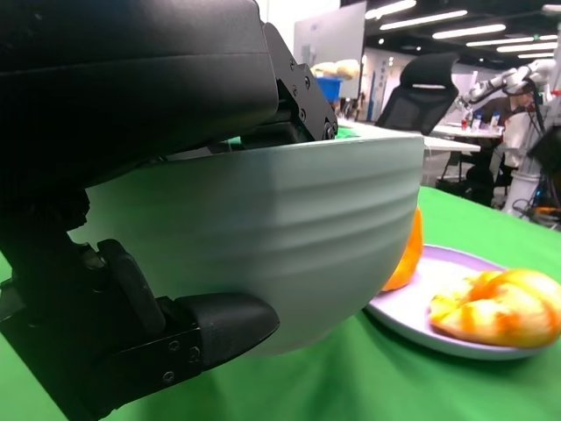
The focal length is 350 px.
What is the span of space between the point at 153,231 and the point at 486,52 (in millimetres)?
5695

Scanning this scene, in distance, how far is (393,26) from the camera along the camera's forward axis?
4720 mm

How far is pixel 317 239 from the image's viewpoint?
0.334 ft

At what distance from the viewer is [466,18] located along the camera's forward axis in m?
4.463

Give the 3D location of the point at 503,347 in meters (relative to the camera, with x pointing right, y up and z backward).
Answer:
(0.171, -0.107, -0.268)

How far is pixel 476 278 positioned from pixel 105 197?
0.343m

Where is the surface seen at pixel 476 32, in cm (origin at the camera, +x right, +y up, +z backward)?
(253.3, 238.1, -452.5)

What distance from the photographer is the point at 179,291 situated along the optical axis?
0.102 m

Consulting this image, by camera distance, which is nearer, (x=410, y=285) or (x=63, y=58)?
(x=63, y=58)

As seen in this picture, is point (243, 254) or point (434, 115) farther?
point (434, 115)

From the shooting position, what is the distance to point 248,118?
2.72 inches

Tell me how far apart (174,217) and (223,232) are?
1.3cm

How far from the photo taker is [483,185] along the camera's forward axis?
3144 millimetres

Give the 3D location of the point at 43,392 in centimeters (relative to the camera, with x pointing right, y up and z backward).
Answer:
(-16.3, -12.1, -22.7)

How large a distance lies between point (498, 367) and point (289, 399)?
6.97 inches

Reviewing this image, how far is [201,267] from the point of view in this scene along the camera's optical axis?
9.8 cm

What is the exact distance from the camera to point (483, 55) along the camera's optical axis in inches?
182.39

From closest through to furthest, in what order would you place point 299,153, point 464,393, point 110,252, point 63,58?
point 63,58 → point 110,252 → point 299,153 → point 464,393

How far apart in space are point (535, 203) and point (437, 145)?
1638 mm

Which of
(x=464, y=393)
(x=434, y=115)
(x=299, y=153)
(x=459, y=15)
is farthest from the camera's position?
(x=459, y=15)

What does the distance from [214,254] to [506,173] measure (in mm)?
3346

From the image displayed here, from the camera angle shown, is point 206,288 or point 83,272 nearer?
point 83,272

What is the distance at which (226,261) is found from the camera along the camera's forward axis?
97mm
